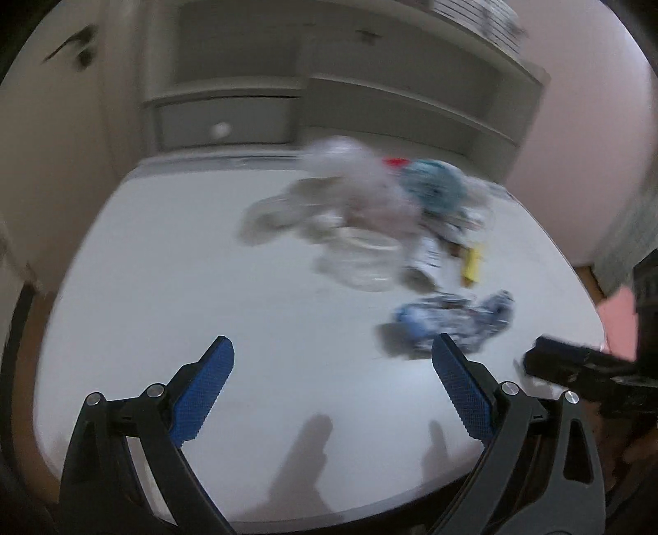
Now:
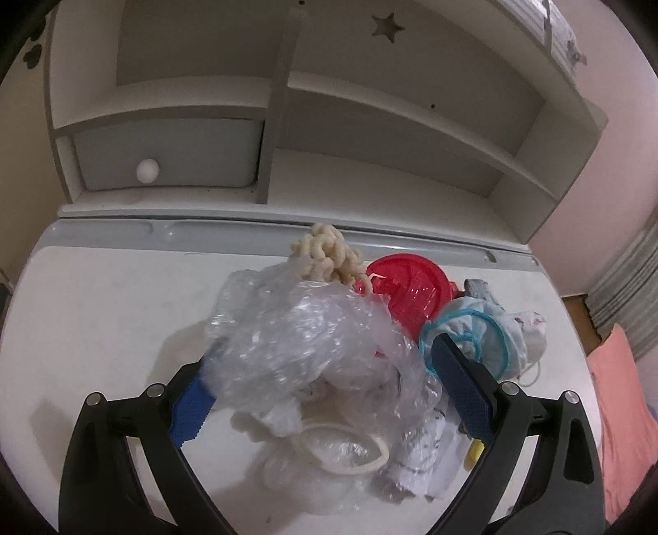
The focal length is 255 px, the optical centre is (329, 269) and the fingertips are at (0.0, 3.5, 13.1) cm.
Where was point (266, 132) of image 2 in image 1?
[297, 107]
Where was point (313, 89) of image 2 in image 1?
[326, 78]
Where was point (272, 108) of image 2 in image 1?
[301, 90]
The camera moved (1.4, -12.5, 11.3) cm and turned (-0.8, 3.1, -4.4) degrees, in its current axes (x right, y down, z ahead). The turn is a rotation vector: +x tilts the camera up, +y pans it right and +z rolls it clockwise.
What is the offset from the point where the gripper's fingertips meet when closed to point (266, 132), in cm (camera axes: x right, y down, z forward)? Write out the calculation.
Match in image 1: (297, 107)
Lens distortion: too large to triangulate
Depth by eye ~ 20.1 cm
Right of the camera ~ -5.6 cm
Down from the camera ~ -12.3 cm
From the fingertips = (right, down, depth) - fingertips = (-5.6, -12.3, 20.1) - (0.0, 3.5, 13.1) = (-5.6, -15.8, 7.0) cm
If I closed now, would that point be between the fingertips? no
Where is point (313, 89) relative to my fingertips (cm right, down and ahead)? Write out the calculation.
Match in image 1: (326, 78)
Lens distortion: too large to triangulate
Depth by eye ~ 17.6 cm
Right of the camera ~ -1.3 cm
Down from the camera ~ -15.2 cm
From the fingertips = (right, down, depth) - fingertips = (-1.3, -15.2, 17.6) - (0.0, 3.5, 13.1) = (-1.3, -18.7, 4.5) cm
If I closed now, would that point be between the fingertips? no
